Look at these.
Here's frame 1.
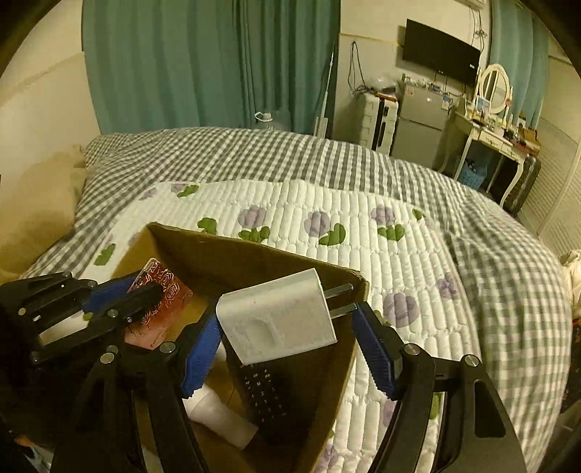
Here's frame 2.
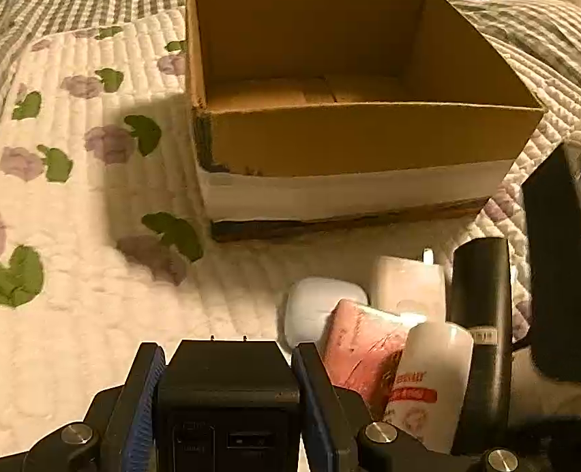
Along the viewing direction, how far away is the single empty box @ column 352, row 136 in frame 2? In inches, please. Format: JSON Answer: {"result_in": 8.3}
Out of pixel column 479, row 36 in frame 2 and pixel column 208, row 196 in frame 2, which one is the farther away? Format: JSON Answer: {"result": "pixel column 479, row 36 in frame 2"}
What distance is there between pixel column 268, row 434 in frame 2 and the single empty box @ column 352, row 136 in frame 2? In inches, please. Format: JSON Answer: {"result_in": 6.2}
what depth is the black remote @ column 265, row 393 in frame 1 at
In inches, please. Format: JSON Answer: {"result_in": 7.2}
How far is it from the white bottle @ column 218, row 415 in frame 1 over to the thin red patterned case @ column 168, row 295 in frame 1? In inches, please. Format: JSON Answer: {"result_in": 4.9}
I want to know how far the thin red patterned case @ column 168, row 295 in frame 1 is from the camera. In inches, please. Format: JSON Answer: {"result_in": 6.4}
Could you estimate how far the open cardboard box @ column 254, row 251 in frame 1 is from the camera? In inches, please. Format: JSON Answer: {"result_in": 7.1}
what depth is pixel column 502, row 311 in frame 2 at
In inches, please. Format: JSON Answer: {"result_in": 8.4}
